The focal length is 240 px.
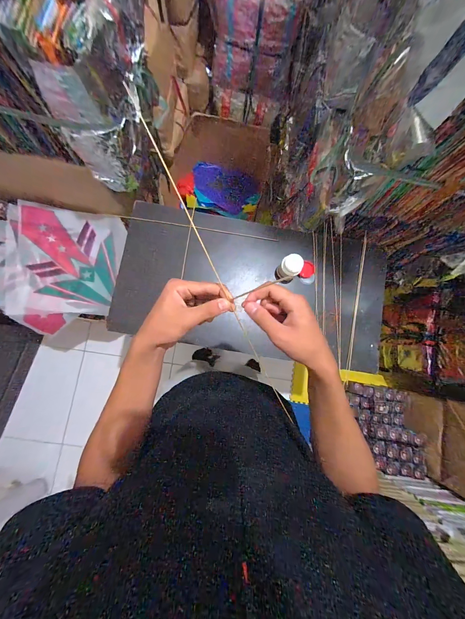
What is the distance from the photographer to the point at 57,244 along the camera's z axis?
923 mm

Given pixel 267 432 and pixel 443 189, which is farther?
pixel 443 189

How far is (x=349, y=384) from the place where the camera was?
1.29 metres

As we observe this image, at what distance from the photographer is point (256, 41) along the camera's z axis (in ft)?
3.40

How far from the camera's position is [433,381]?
1090 millimetres

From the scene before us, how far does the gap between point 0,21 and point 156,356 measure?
631 millimetres

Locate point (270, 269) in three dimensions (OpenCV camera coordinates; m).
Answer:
(0.114, -0.118, 0.699)

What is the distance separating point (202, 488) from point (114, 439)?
5.98 inches

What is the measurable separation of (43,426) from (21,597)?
4.950ft

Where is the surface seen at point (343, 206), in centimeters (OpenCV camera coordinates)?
(35.1, -32.6, 74.6)

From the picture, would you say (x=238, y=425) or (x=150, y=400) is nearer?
(x=150, y=400)

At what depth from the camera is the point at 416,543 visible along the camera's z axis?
25.8 centimetres

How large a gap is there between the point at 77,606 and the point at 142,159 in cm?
98.4

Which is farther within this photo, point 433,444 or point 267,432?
point 433,444

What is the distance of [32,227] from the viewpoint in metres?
0.92

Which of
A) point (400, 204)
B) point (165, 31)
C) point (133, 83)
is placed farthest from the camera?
point (165, 31)

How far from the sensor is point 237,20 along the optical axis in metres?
0.99

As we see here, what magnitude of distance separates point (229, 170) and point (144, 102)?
816 mm

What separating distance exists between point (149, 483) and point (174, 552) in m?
0.09

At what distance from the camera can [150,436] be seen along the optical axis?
0.36m

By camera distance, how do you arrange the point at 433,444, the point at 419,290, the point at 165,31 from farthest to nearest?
the point at 419,290, the point at 433,444, the point at 165,31

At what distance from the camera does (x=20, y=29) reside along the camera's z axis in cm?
39.6

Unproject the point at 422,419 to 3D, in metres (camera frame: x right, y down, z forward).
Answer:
(0.933, 0.540, 1.155)
